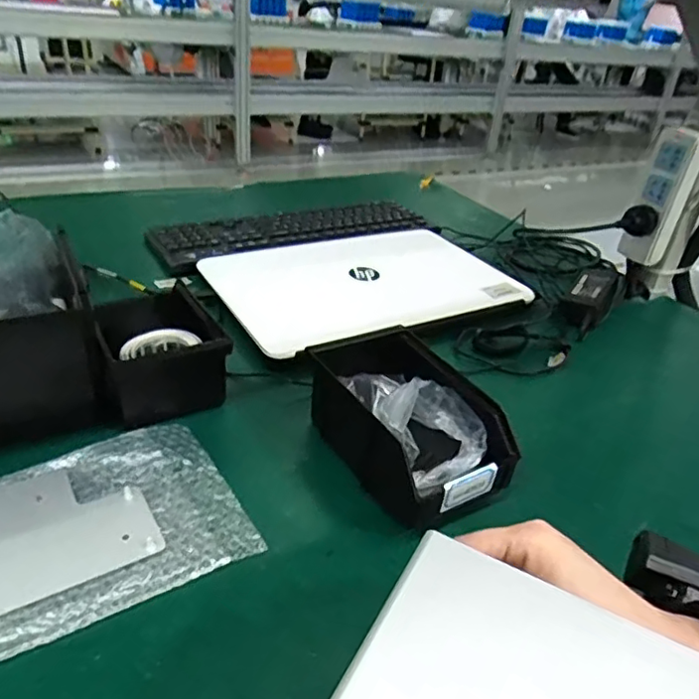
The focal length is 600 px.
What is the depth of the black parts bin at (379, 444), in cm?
51.0
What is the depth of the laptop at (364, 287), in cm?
76.8
